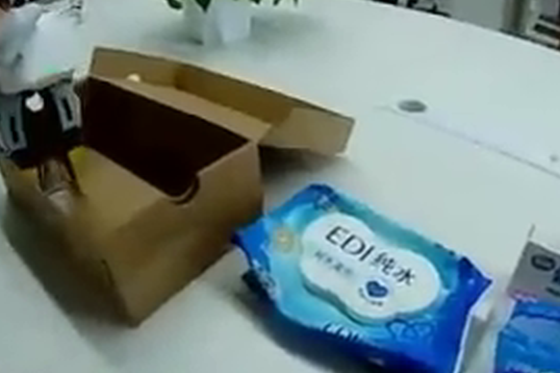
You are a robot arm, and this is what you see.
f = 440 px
Query: Please report the distance between the lens and the blue wipes pack at (348, 276).
Result: About 0.308 meters.
Query: What is the maximum extent of the blue wipes pack at (348, 276)?
Result: About 0.174 meters.
